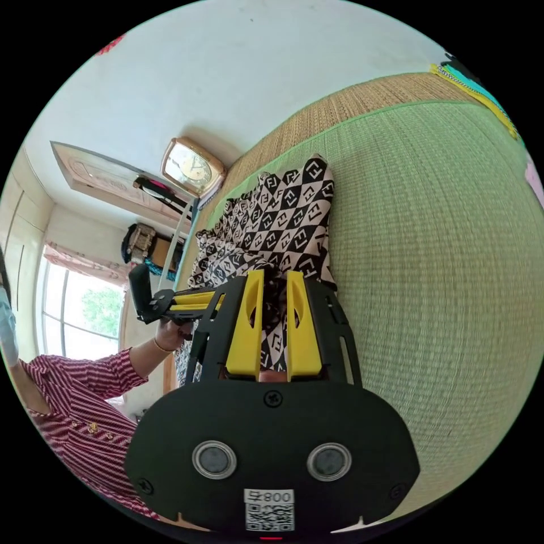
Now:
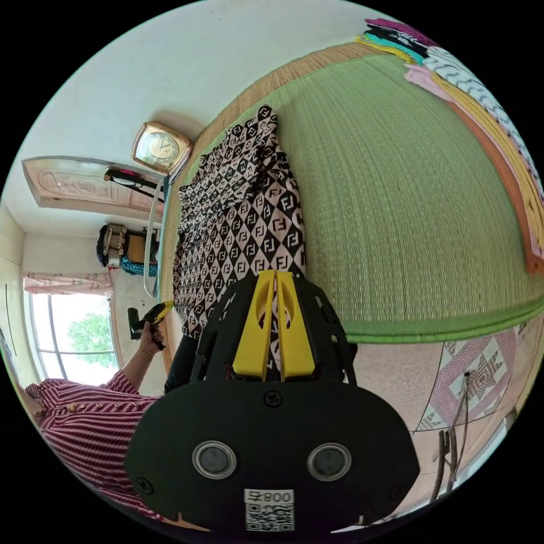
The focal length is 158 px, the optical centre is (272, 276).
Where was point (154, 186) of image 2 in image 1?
[184, 205]
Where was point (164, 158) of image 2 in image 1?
[195, 179]
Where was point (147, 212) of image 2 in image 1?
[176, 222]
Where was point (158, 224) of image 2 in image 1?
[185, 234]
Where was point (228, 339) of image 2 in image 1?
on the gripper
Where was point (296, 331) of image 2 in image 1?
moved
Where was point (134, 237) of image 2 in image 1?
[161, 241]
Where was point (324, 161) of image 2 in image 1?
[391, 344]
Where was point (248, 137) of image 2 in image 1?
[284, 206]
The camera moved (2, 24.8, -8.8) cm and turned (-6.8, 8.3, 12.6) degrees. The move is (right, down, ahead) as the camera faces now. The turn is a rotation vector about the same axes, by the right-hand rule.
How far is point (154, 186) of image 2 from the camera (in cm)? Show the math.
In image 1: (184, 205)
Lens distortion: too large to triangulate
Depth by eye ≈ 98.7 cm
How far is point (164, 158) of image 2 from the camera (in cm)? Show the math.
In image 1: (195, 179)
Lens distortion: too large to triangulate
Depth by eye ≈ 76.5 cm
